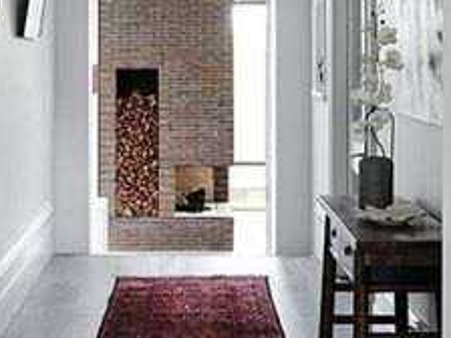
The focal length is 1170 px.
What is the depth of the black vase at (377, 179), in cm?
416.0
